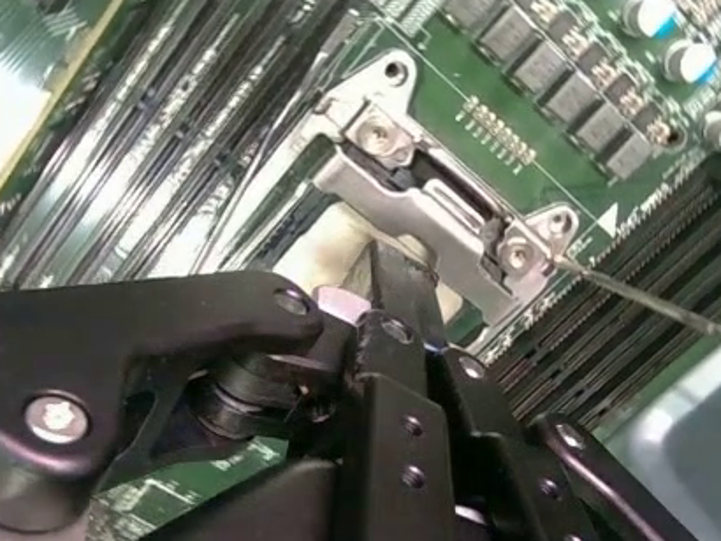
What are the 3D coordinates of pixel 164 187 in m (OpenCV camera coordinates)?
(-0.047, -0.020, 0.166)

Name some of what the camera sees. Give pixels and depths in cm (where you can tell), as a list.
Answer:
- cpu [320,262]: 17.0 cm
- thin socket lever wire [695,318]

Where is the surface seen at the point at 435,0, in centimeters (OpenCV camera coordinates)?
(1.6, -5.8, 15.6)

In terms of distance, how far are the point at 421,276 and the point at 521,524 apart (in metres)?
0.080

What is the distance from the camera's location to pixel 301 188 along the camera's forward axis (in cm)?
16.8

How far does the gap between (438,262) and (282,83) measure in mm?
55

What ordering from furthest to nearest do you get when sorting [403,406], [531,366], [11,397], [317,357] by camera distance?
[531,366], [317,357], [403,406], [11,397]

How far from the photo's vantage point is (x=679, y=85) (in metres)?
0.168

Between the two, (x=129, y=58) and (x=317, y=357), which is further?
(x=129, y=58)

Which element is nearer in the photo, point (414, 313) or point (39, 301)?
point (39, 301)

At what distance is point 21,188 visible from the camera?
0.156 m

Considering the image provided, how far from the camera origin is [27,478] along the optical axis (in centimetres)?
6.4

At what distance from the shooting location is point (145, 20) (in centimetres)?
15.1

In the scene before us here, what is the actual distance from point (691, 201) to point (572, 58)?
0.158ft

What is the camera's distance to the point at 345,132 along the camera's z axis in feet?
0.530

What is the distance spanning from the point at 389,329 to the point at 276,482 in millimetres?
55

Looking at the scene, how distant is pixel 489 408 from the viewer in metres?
0.121

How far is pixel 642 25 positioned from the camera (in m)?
0.154
